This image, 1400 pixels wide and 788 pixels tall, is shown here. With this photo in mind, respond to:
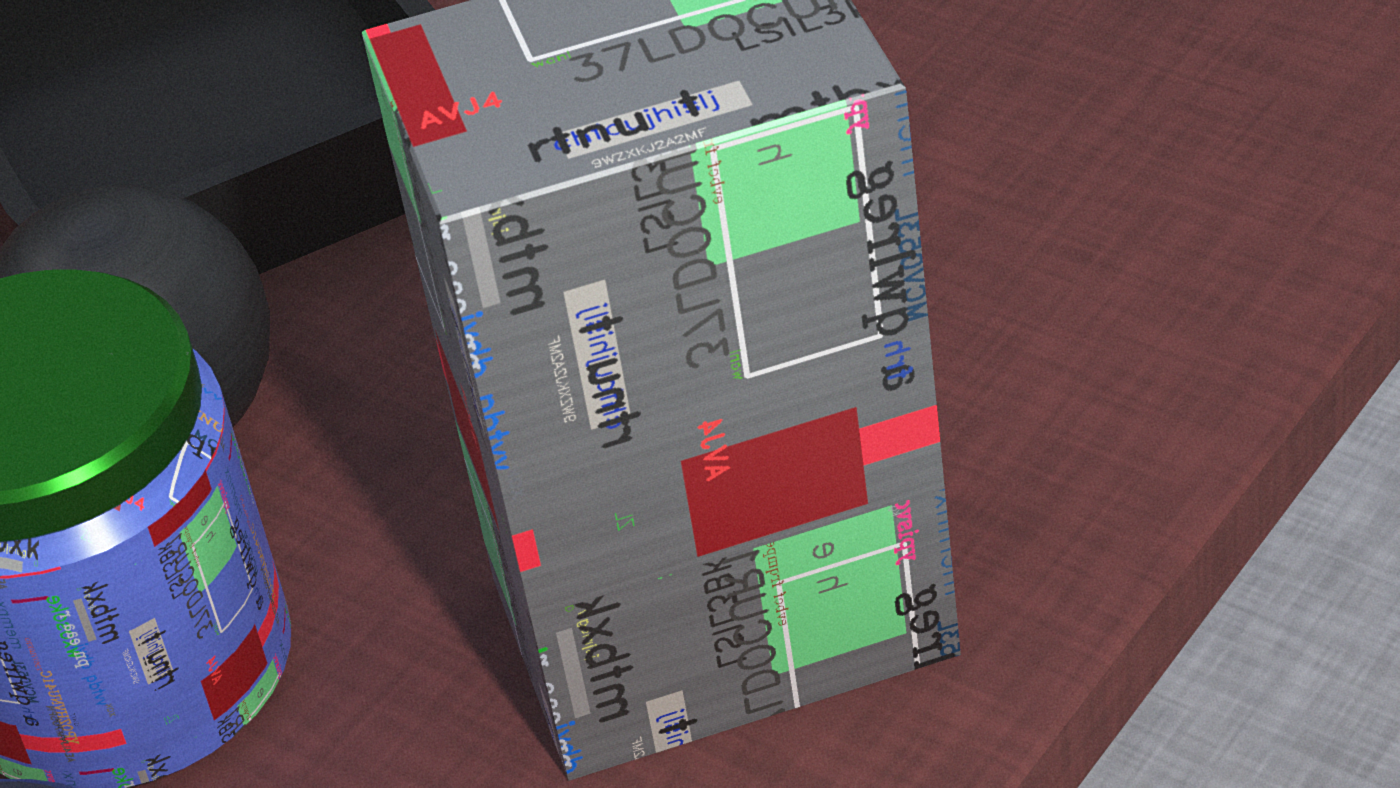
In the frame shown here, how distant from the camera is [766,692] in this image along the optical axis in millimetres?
724

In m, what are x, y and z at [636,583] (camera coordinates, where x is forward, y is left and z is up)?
(0.688, 0.014, -0.041)

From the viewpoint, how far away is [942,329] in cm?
82.0

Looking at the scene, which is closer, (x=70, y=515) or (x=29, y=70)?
(x=70, y=515)

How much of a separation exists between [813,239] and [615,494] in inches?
2.87

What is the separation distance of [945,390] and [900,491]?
0.368 ft

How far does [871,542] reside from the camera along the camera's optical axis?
27.67 inches

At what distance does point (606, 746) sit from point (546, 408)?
106mm

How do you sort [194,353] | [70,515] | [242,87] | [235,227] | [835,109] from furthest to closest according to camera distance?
[242,87], [235,227], [194,353], [70,515], [835,109]

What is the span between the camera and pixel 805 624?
713 millimetres

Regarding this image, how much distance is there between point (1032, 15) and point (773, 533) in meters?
0.28

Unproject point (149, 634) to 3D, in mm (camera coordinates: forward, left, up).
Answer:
(704, 123, -54)

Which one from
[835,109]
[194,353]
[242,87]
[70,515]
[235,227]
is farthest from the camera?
[242,87]

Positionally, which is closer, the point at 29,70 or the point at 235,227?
the point at 235,227

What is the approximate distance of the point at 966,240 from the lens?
845mm

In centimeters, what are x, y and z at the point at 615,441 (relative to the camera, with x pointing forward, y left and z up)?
(66.0, 1.8, -1.0)

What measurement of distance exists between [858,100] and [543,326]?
0.08 meters

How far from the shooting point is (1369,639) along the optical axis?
1.62 meters

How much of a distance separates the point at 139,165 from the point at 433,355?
0.421 ft

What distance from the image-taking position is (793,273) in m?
0.65

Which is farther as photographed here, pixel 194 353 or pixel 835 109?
pixel 194 353

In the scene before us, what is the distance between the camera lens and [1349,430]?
1736mm

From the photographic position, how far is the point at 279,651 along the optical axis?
74.8cm
